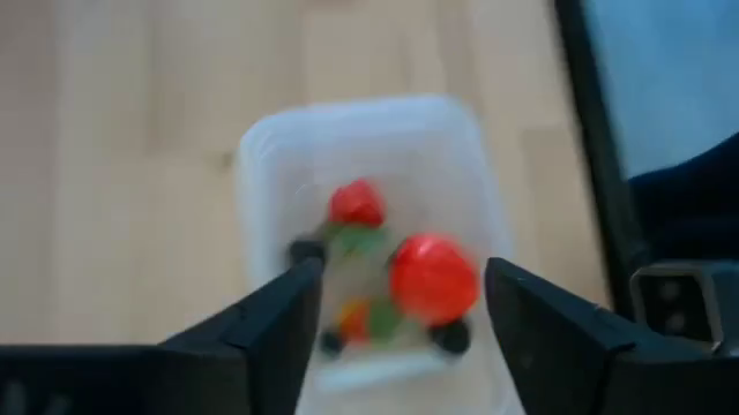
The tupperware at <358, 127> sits 0.238 m from the camera.
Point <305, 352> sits 0.082 m from the camera.
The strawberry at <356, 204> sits 0.191 m from the camera.
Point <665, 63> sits 1.100 m from the camera.
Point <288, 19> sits 0.251 m from the camera.
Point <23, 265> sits 0.197 m from the camera.
